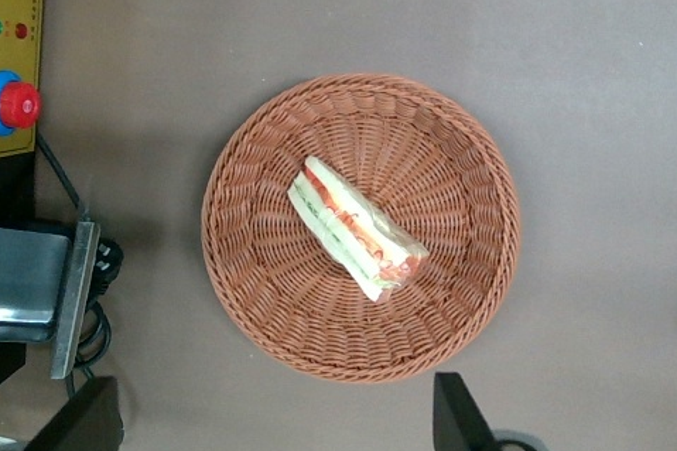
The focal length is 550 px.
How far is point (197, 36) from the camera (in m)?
0.538
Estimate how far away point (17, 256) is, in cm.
48.5
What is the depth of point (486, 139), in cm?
49.0
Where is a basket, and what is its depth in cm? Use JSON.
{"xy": [399, 139], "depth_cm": 53.3}
